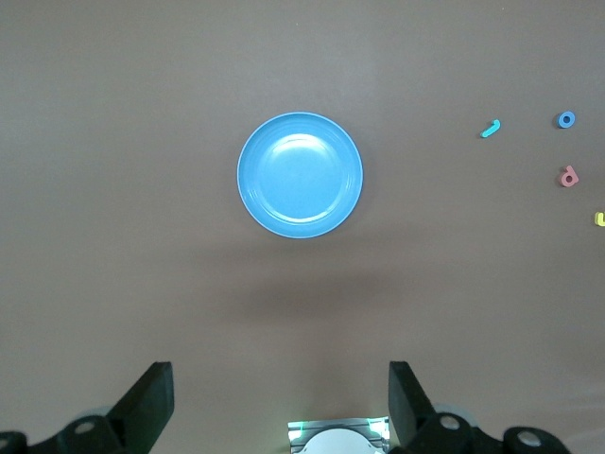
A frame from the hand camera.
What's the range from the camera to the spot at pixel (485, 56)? 55.9 cm
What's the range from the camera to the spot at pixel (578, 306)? 65.0 cm
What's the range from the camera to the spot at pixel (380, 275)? 63.7 cm
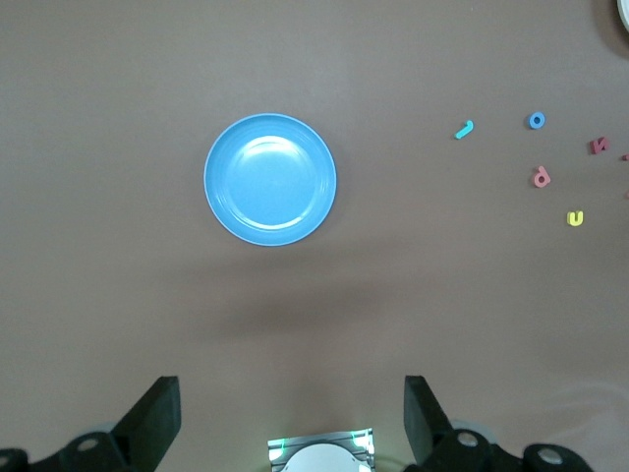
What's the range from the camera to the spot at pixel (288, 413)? 68.6 cm
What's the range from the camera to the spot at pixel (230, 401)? 67.1 cm
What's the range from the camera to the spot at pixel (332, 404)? 68.8 cm
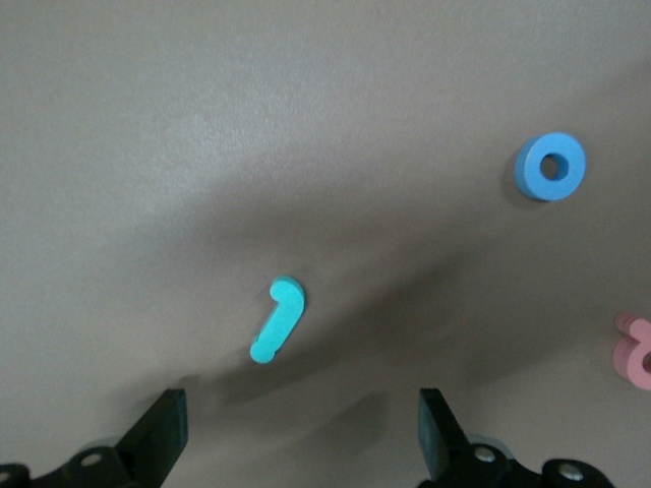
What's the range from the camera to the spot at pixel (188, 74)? 13.9 cm
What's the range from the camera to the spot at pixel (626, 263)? 16.5 cm
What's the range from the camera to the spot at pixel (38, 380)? 15.1 cm
